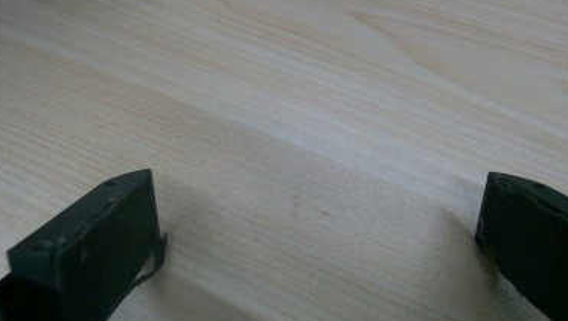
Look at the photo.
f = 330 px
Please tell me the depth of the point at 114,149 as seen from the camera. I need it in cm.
11.4
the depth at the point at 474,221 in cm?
10.1
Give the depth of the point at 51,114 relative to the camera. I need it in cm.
12.1
